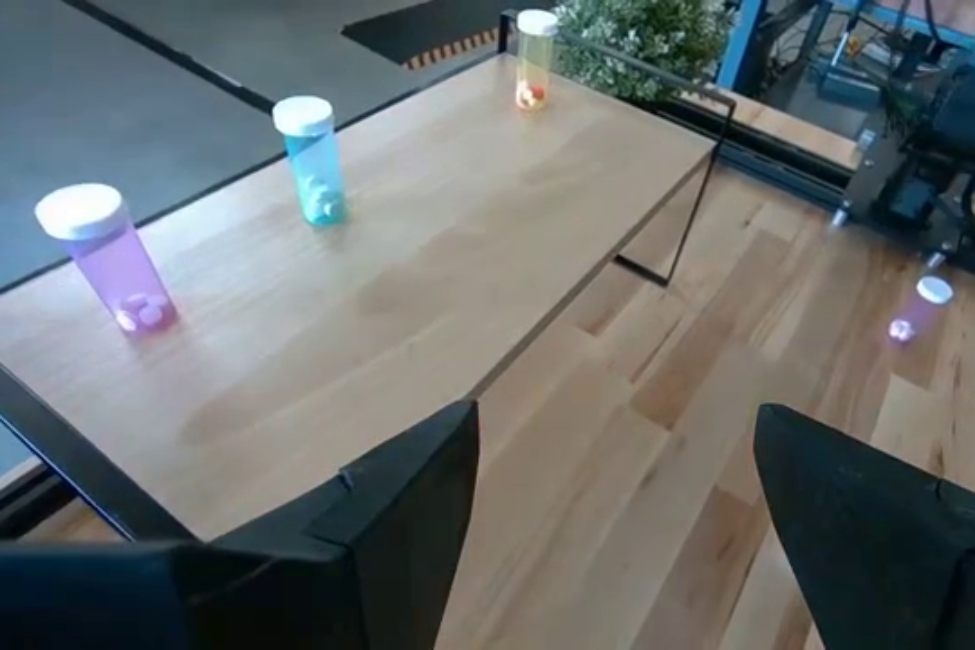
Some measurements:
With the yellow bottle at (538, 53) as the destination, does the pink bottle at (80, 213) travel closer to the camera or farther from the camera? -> farther
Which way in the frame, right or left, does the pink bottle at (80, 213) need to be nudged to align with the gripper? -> right
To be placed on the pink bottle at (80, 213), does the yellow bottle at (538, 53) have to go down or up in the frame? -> down
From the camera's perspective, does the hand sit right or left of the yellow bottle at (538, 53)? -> right
